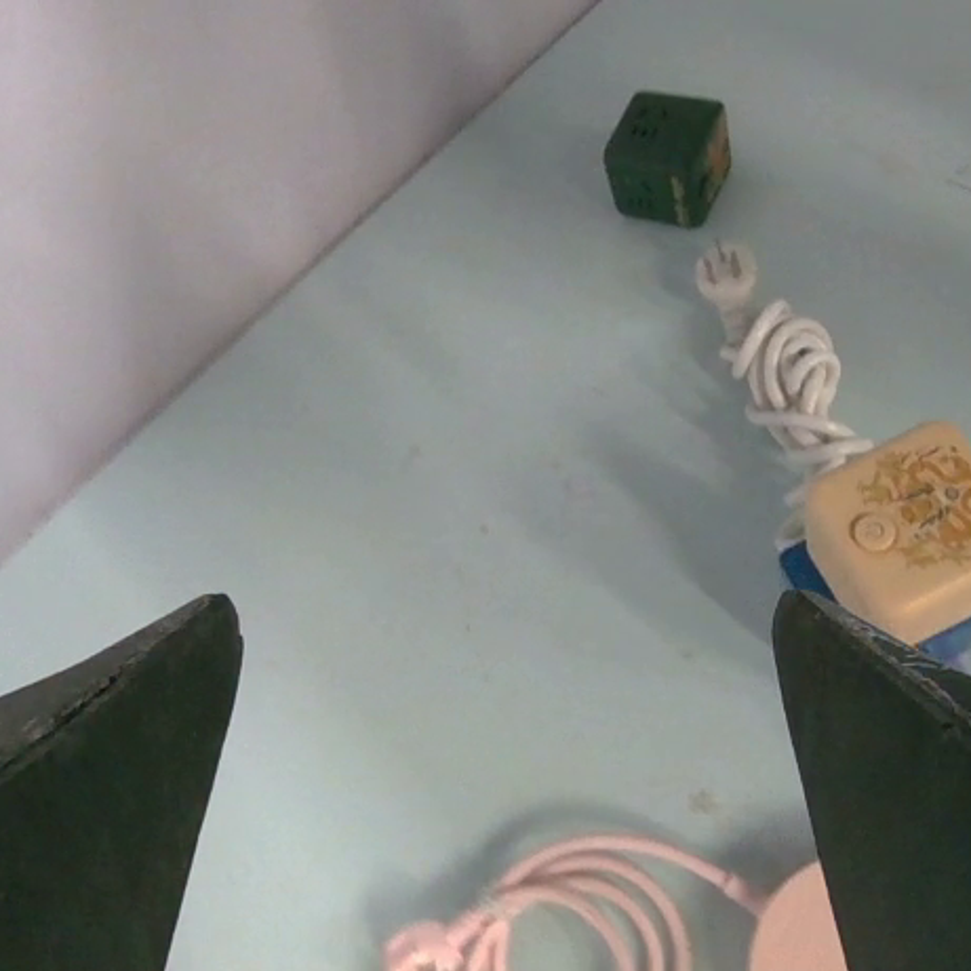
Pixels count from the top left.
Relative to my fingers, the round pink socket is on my right.
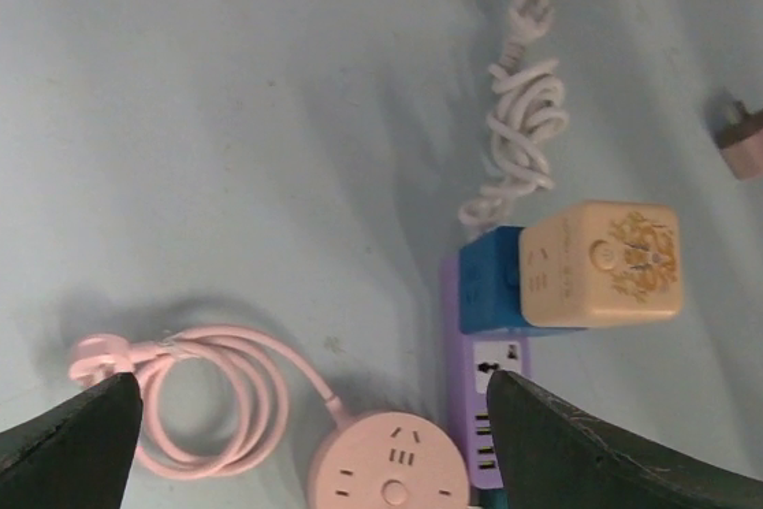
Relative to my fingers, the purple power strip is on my right.
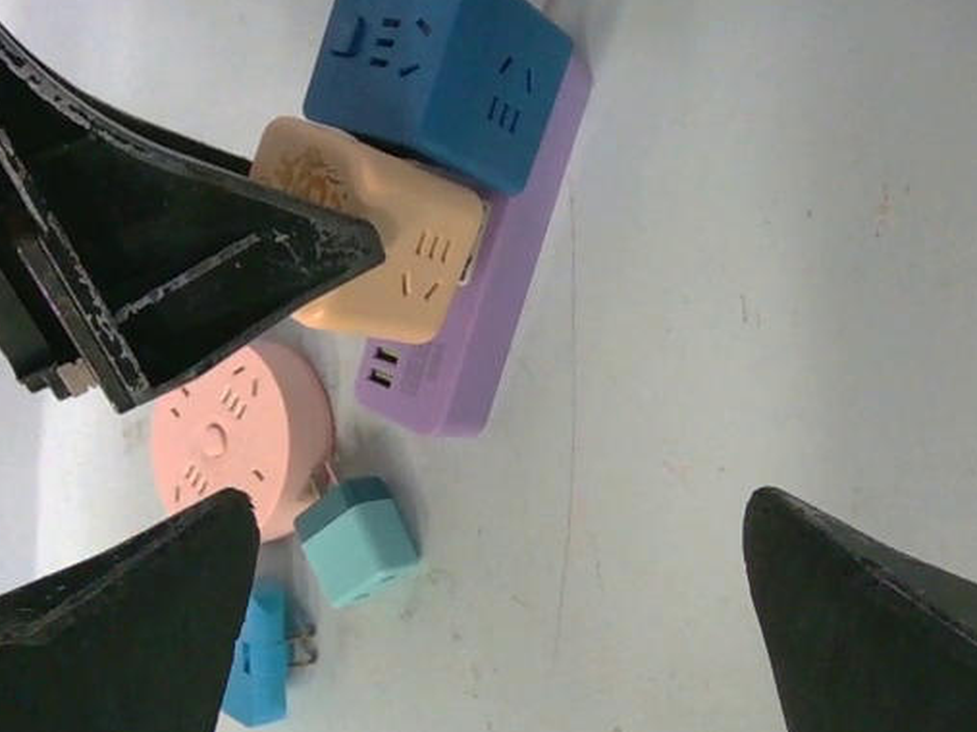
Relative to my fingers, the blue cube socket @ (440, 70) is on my left.
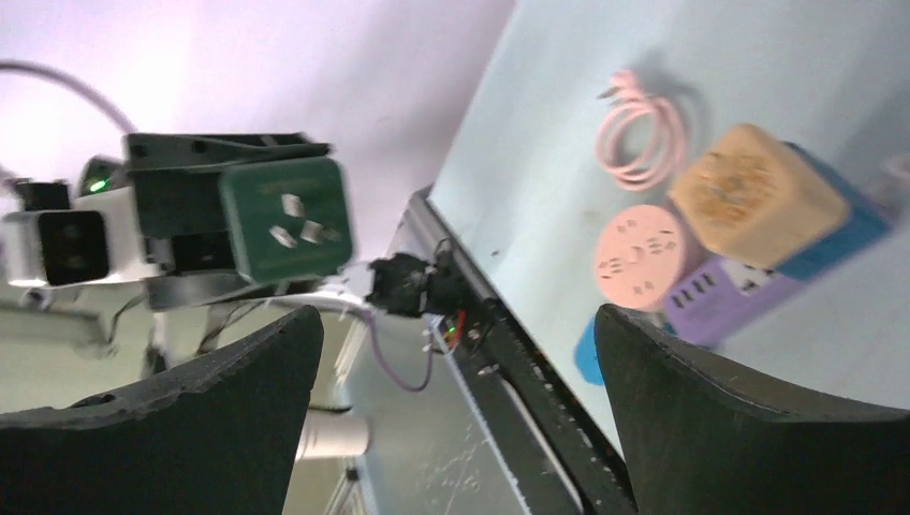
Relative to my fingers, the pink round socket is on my right.
